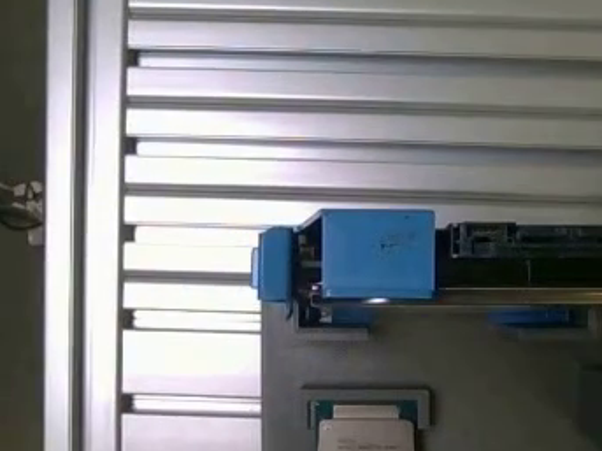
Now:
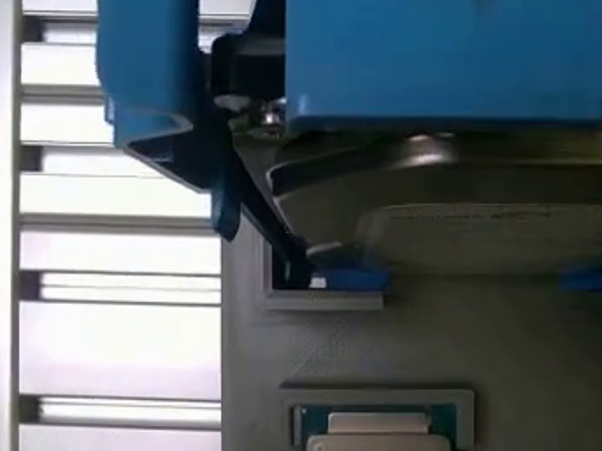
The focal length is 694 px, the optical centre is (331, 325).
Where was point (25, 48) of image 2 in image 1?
[127, 159]
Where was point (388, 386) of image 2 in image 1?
[373, 388]
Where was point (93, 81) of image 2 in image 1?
[173, 181]
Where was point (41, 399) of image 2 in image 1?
[135, 396]
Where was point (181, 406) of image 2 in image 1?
[233, 401]
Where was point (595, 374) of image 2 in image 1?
[512, 379]
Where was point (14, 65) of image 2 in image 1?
[120, 172]
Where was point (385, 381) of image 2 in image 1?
[371, 384]
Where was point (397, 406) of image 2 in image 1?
[378, 400]
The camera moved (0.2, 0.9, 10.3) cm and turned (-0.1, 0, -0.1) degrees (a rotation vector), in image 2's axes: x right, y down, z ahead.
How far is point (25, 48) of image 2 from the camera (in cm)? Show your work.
Same point in image 1: (127, 159)
Lens distortion: small
Corrected for the turn = (127, 159) rotated by (0.1, 0, 0.1) degrees = (127, 157)
Parallax in y = 157 - 48 = 109 px
Pixels from centre = 157 - 325 = -168 px
Depth = (focal length × move down - pixels from centre × move ahead) / parallax = (694 × 0.9 - (-168) × 10.3) / 109 = (624.6 - (-1730.4)) / 109 = 2355 / 109 = 21.6 cm
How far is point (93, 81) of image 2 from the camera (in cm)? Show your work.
Same point in image 1: (173, 181)
Lens distortion: small
Corrected for the turn = (173, 181) rotated by (0.1, 0, 0.1) degrees = (173, 179)
Parallax in y = 179 - 81 = 98 px
Pixels from centre = 179 - 325 = -146 px
Depth = (focal length × move down - pixels from centre × move ahead) / parallax = (694 × 0.9 - (-146) × 10.3) / 98 = (624.6 - (-1503.8)) / 98 = 2128.4 / 98 = 21.7 cm
